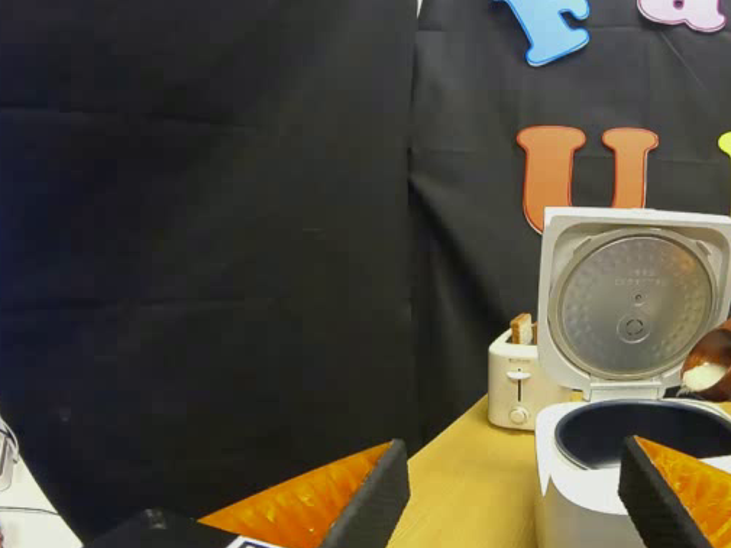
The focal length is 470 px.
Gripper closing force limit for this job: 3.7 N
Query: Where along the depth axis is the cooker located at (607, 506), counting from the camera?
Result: 22.8 centimetres
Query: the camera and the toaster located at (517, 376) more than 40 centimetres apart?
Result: Yep
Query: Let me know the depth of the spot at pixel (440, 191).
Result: 103.3 centimetres
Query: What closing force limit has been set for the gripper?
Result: The gripper's closing force limit is set to 3.7 N.
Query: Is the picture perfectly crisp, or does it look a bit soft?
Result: It looks a bit soft, with fine details slightly smeared.
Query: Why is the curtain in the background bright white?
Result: The curtain in the background is actually black, not white.
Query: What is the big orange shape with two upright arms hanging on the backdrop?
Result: It looks like a decorative letter U.
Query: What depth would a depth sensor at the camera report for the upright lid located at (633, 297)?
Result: 42.2 centimetres
